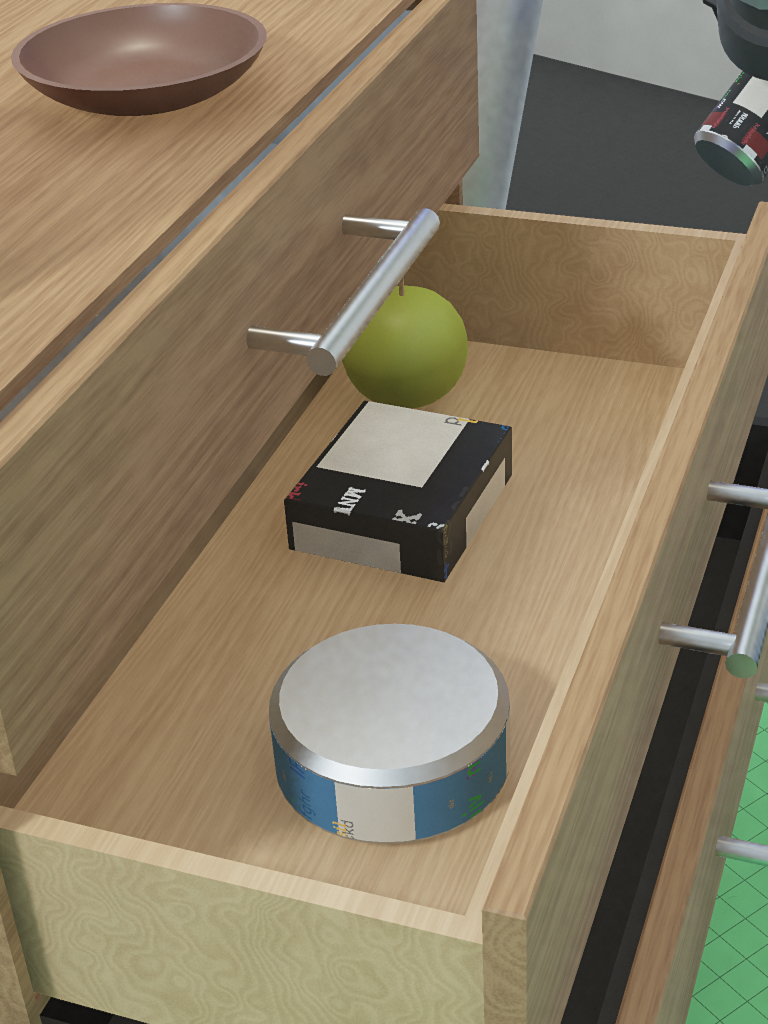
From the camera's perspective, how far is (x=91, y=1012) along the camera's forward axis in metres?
0.616

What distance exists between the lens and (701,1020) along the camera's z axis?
74.9 cm

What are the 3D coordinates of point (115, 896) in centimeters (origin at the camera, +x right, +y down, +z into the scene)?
(-7.9, 11.3, 48.2)

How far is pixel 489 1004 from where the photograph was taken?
448 millimetres

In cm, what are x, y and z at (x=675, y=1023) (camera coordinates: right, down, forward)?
(10.3, 18.0, 58.0)

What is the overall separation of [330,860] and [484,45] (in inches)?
19.12

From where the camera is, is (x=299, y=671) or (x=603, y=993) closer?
(x=299, y=671)

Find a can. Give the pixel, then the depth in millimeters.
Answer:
(390,733), 562 millimeters

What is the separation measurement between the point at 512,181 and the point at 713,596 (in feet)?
8.695

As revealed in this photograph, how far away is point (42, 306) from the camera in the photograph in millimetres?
486

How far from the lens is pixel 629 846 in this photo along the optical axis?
0.694 m

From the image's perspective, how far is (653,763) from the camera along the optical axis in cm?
73.4

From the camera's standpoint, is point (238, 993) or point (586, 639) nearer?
point (238, 993)

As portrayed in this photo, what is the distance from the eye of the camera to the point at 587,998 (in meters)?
0.631

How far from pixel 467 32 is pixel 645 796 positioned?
13.93 inches

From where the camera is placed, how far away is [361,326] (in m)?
0.573

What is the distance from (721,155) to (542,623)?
0.502m

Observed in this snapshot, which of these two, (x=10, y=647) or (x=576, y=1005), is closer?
(x=10, y=647)
